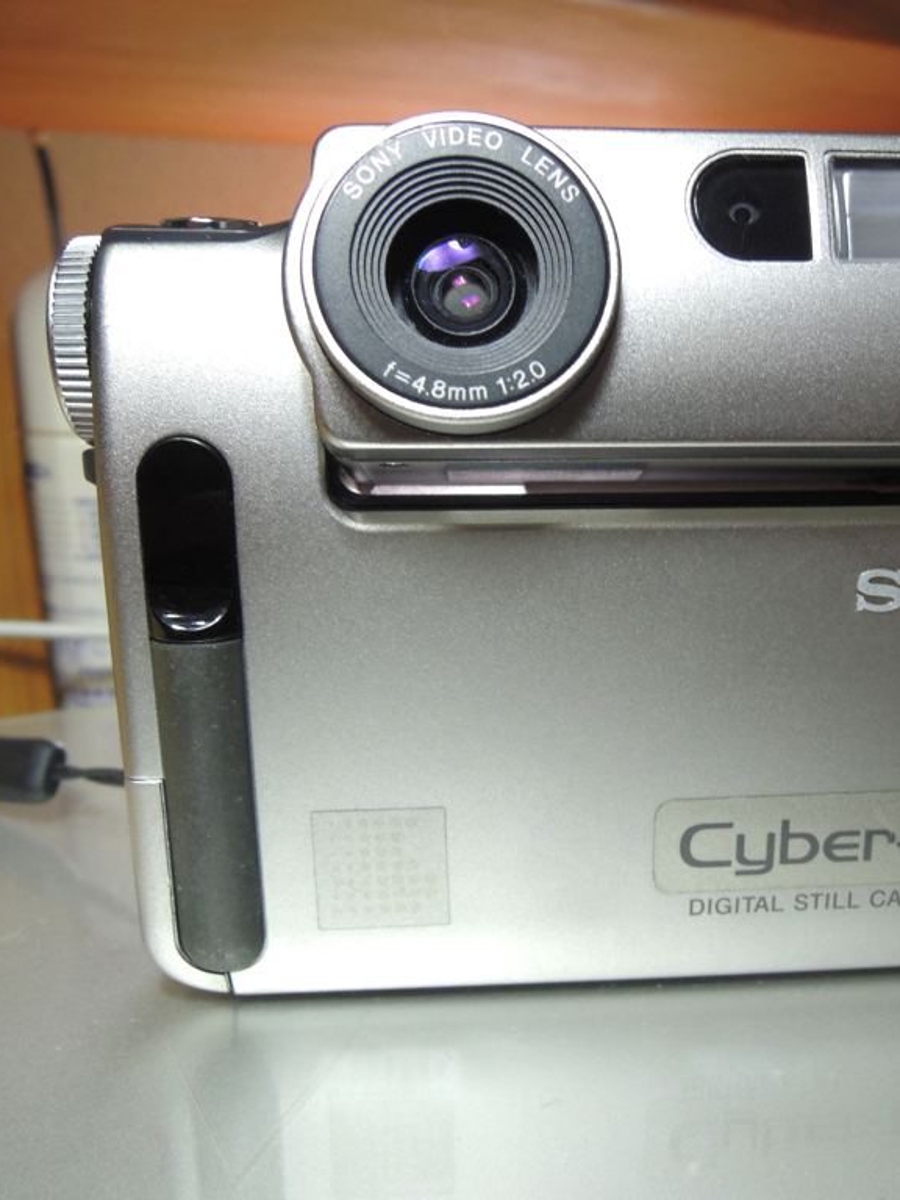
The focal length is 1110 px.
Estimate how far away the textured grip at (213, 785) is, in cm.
10.5
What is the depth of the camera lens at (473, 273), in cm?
9.2
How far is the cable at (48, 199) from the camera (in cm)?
45.0
